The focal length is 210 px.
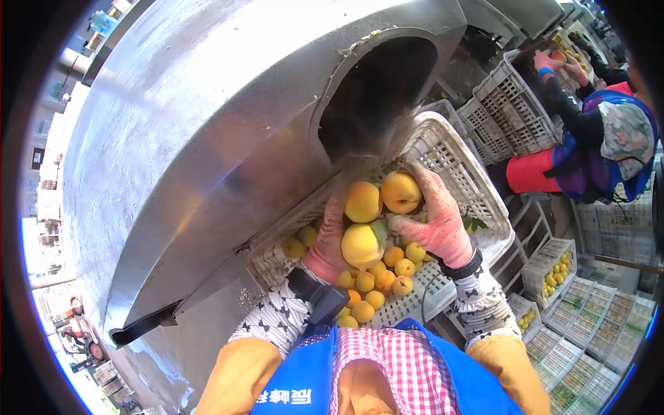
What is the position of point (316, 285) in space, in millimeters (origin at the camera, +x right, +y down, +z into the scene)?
(-46, 112, 303)

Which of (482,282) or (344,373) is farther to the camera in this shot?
(482,282)

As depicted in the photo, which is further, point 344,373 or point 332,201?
point 332,201

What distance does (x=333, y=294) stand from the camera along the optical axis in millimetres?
287

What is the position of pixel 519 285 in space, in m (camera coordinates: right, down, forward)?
(1.442, 0.622, 1.249)

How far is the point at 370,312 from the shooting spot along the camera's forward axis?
53.4cm

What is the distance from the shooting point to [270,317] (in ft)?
0.93

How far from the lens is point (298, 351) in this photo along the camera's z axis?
0.760 ft

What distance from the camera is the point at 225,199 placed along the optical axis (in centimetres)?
15.8

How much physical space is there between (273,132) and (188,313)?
2082 millimetres

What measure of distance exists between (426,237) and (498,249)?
27.6 centimetres

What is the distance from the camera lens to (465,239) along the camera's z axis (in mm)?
273

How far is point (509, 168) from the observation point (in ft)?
2.26

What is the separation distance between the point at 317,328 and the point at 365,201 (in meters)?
0.21

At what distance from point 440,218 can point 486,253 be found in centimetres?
28.3

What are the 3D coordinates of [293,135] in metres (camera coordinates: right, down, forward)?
(-0.043, -0.061, 0.158)

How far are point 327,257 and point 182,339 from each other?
8.221ft

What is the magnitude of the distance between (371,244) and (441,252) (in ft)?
0.34

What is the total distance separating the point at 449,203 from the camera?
0.26 meters

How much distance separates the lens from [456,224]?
0.26m
